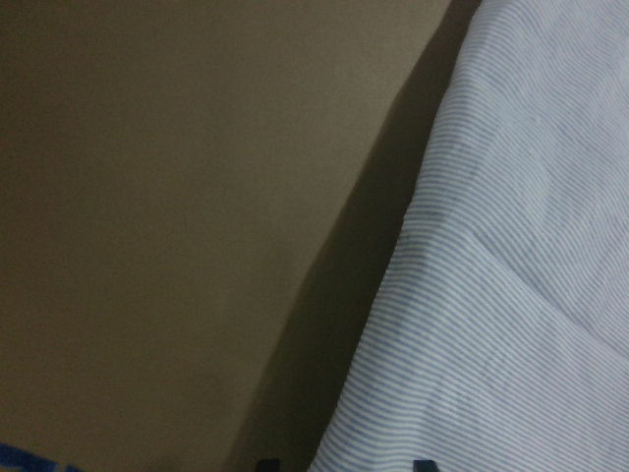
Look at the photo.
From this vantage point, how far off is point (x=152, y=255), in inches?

6.2 in

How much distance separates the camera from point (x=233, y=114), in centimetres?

16.6 cm

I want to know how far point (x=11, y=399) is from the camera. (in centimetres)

14.0 cm

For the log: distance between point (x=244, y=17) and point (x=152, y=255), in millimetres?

91 mm

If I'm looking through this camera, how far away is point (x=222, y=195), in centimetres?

16.6 cm

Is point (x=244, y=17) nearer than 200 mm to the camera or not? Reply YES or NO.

YES

